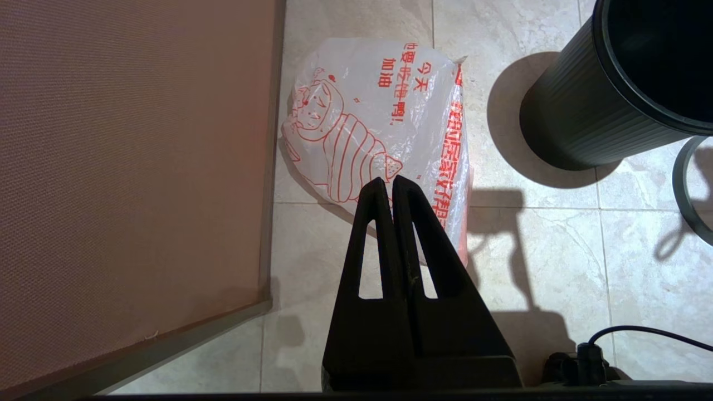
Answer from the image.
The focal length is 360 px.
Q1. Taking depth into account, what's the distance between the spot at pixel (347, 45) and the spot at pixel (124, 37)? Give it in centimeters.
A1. The 3D distance between the spot at pixel (347, 45) and the spot at pixel (124, 37) comes to 39.9cm.

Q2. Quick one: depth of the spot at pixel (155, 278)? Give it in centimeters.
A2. Measured from the camera, the spot at pixel (155, 278) is 31.9cm away.

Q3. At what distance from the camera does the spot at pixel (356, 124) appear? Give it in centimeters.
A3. The depth of the spot at pixel (356, 124) is 55.0cm.

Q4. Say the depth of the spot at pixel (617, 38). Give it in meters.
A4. The distance from the camera to the spot at pixel (617, 38) is 0.594m.

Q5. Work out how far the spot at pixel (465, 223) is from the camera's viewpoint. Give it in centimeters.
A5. The spot at pixel (465, 223) is at a depth of 60.2cm.

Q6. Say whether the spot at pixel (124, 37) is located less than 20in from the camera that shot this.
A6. yes

